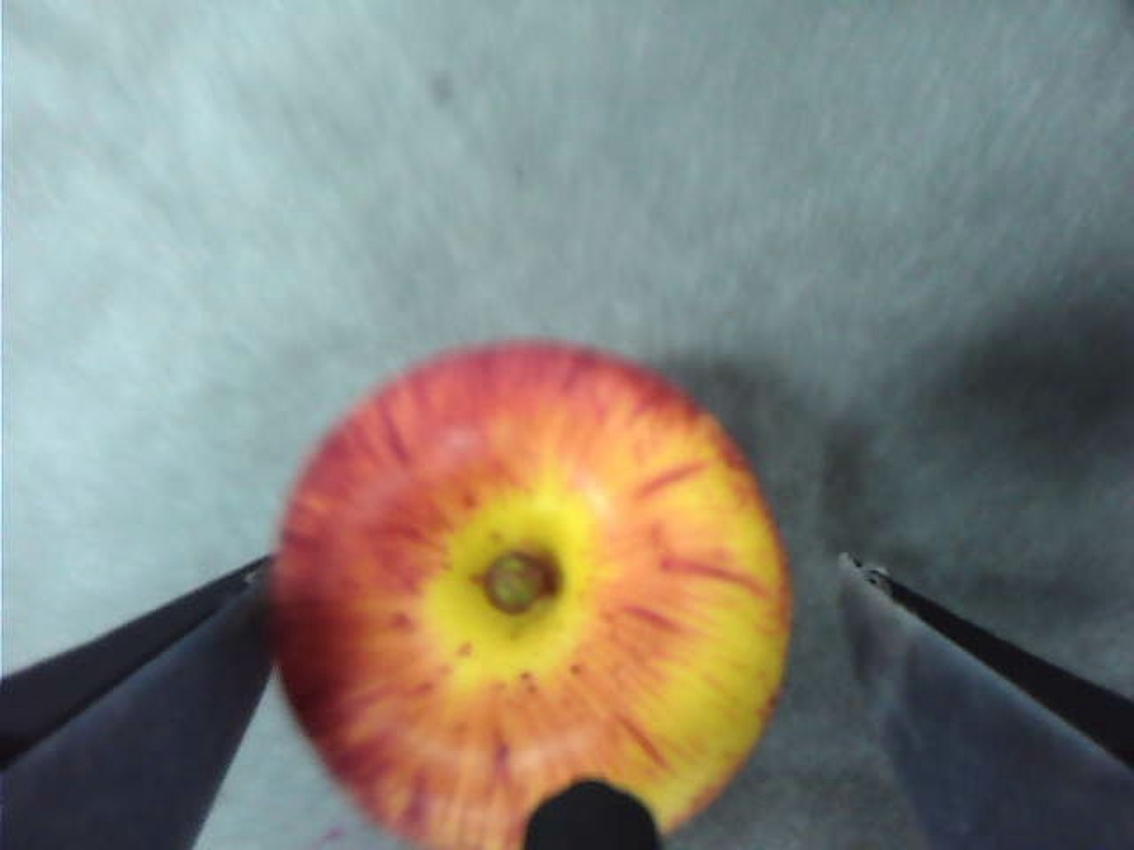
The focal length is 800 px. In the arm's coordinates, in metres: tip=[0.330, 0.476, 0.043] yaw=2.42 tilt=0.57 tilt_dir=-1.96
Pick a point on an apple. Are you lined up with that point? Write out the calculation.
Apple: pixel (530, 595)
Going straight down, the gripper lands at: (580, 576)
Offset right in the image ~ 0.003 m
Offset up in the image ~ -0.002 m
Image right, in the arm's axes = (cos(yaw), sin(yaw)) = (cos(2.42), sin(2.42)) = (-0.751, 0.661)
Image up, in the arm's axes = (-sin(yaw), cos(yaw)) = (-0.661, -0.751)
Move = offset right * image right + offset up * image up = 0.003 * (-0.751, 0.661) + (-0.002) * (-0.661, -0.751) = (-0.001, 0.003) m
Target = tip + move = (0.330, 0.476) + (-0.001, 0.003) = (0.329, 0.479) m
Distance to move = sqrt((-0.001)**2 + 0.003**2) = 0.003 m
Lined up (within 0.02 m)? 0.003 < 0.02, so yes
